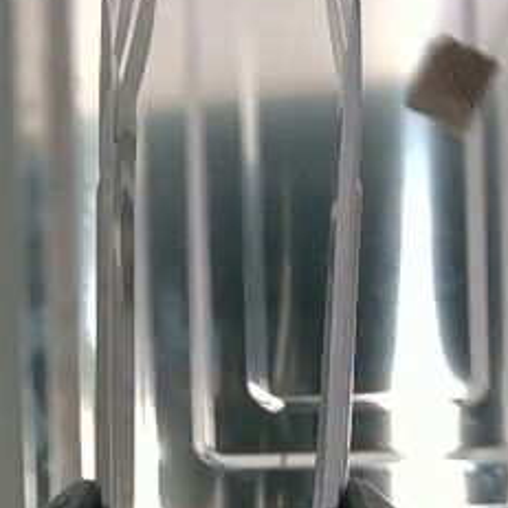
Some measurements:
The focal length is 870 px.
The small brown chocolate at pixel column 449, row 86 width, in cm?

Approximately 2.6 cm.

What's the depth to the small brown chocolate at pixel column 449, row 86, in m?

Approximately 0.330 m.

